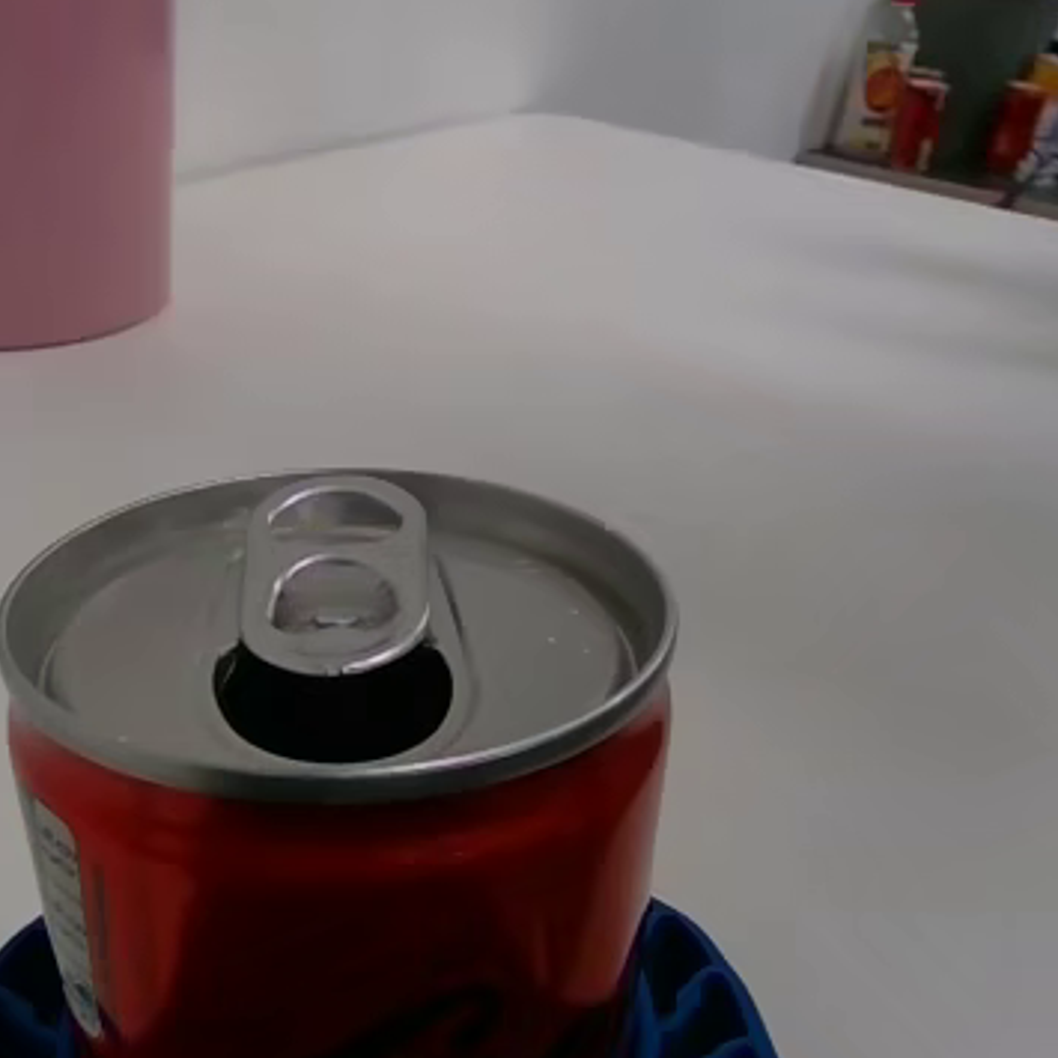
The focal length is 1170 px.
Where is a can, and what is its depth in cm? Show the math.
Pixel: (919, 108)
Edges: (908, 167), (928, 68)
Size in the image = sqrt((928 - 908)^2 + (167 - 68)^2) = 101 px
Actual size: about 11.7 cm
Distance from the camera = focal length * actual size / size in the image = 1170 * 11.7 / 101 = 135.5 cm
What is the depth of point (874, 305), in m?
0.572
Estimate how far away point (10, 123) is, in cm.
39.7
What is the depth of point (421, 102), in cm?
81.5
